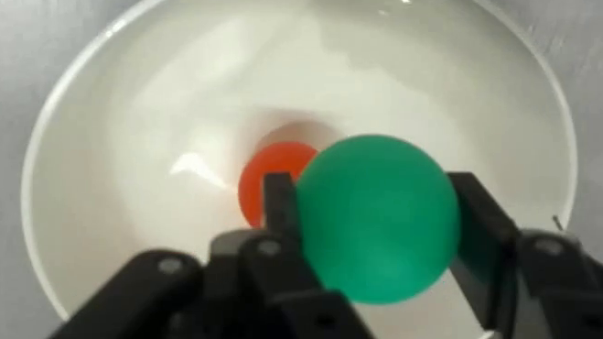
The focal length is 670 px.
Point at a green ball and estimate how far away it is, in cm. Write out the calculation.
Position in the image: (379, 220)
Edge pixels: (371, 134), (387, 303)
Apparent span = √((387 − 371)² + (303 − 134)²) = 170 px
Actual span ≈ 4.0 cm
Distance = focal length × actual span / apparent span = 670 × 4.0 / 170 = 15.8 cm
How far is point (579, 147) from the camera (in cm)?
30.1
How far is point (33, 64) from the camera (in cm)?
26.0
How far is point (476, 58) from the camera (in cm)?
22.5
